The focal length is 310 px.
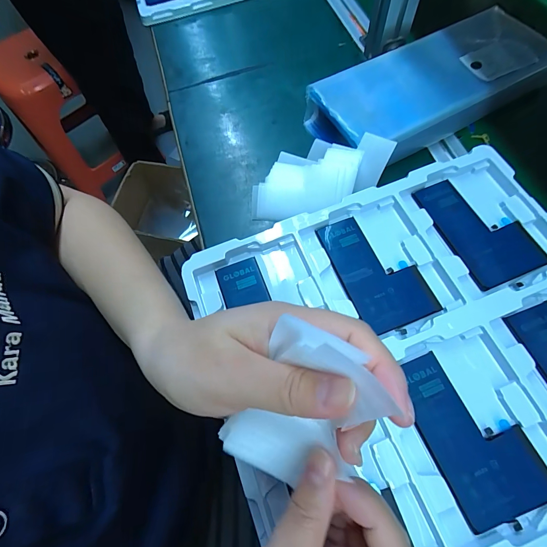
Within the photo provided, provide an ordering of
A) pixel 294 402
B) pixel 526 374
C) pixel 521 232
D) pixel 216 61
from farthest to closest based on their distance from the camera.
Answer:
pixel 216 61, pixel 521 232, pixel 526 374, pixel 294 402

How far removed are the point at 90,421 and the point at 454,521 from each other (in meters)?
0.240

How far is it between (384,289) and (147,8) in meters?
0.616

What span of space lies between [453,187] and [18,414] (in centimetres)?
36.8

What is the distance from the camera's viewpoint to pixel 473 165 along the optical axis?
297mm

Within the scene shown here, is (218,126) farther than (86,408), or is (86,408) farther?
(218,126)

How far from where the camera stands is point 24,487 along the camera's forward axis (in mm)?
150

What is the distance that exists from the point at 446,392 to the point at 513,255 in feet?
0.447

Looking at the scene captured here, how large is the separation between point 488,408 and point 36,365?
0.297 m

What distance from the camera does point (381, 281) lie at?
10.34 inches

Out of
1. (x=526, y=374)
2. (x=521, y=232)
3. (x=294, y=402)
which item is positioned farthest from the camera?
(x=521, y=232)

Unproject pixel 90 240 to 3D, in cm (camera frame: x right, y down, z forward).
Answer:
(-15.1, -2.7, 25.1)

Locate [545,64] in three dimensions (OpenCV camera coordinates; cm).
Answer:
(33.2, -25.5, 37.4)

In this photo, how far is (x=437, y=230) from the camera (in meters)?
0.279

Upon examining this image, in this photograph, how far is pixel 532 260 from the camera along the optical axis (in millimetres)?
260

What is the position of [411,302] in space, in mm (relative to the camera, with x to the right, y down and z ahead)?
(115, 24, 254)

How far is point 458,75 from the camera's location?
1.223ft

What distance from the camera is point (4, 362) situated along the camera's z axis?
6.31 inches

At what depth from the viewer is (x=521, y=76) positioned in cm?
37.1

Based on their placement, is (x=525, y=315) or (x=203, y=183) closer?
(x=525, y=315)

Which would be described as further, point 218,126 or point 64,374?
point 218,126

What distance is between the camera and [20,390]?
0.535ft

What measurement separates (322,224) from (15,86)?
1103 millimetres
